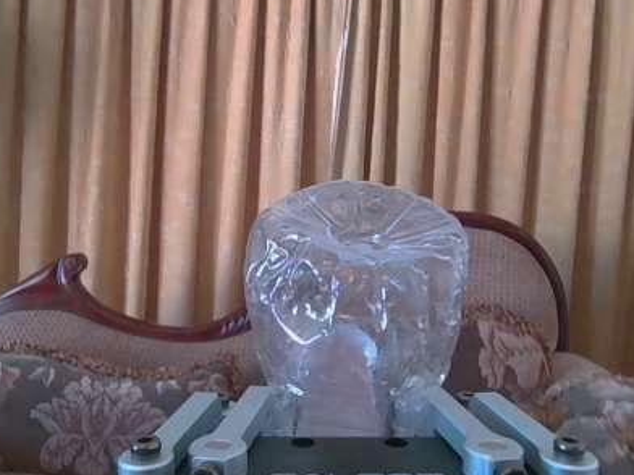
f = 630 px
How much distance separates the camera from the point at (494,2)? 2.25 m.
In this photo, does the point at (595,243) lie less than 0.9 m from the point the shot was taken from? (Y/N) N.
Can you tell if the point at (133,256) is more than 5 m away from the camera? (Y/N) N.
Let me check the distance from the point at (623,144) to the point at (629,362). 0.77 m.
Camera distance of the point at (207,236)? 2.29 m.
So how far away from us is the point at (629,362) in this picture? 2.25 m.
